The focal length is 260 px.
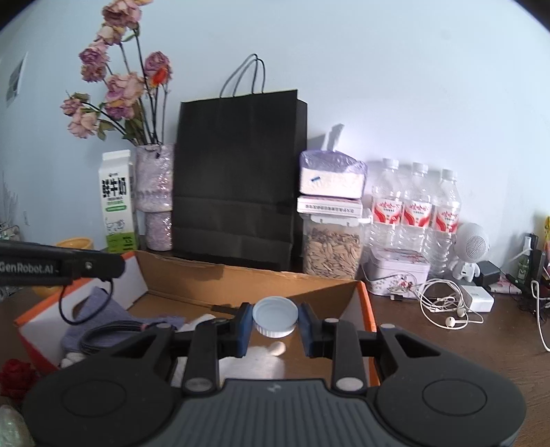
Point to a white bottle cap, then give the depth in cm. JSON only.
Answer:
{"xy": [276, 316], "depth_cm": 13.5}

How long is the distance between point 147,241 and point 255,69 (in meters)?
0.460

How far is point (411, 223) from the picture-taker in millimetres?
436

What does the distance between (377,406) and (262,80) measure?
0.576m

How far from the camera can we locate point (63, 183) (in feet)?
2.567

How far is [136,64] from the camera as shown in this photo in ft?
1.834

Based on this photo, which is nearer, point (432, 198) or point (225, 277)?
point (225, 277)

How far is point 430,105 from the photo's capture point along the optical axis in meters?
0.416

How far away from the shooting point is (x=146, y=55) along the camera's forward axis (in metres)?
0.545

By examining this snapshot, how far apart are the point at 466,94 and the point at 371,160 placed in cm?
28.2

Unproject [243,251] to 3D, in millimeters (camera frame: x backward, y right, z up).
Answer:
(-475, -59, -52)

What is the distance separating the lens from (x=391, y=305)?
0.364 metres

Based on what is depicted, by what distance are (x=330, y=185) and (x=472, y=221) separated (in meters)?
0.347

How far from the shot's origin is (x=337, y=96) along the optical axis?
18.41 inches

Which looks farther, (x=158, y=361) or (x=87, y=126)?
(x=87, y=126)

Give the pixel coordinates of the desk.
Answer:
(448,345)

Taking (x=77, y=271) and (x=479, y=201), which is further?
(x=479, y=201)

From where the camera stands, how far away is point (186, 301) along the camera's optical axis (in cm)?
34.4

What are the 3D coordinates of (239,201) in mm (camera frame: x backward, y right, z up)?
(-463, -65, 40)
